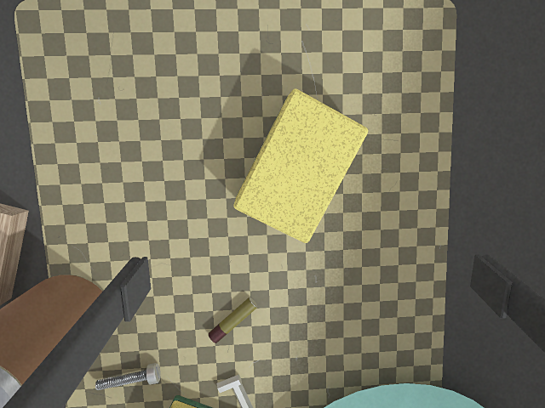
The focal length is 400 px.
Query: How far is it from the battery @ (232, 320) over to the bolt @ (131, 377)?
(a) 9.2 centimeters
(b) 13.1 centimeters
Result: (a) 9.2 centimeters
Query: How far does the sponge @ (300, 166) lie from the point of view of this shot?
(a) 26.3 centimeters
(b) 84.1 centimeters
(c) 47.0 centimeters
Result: (a) 26.3 centimeters
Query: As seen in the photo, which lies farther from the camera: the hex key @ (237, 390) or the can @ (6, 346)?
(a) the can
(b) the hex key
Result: (b) the hex key
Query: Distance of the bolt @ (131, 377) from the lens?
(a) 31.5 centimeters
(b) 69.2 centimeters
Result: (a) 31.5 centimeters
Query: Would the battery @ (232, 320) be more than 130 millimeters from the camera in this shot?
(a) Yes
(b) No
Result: (a) Yes
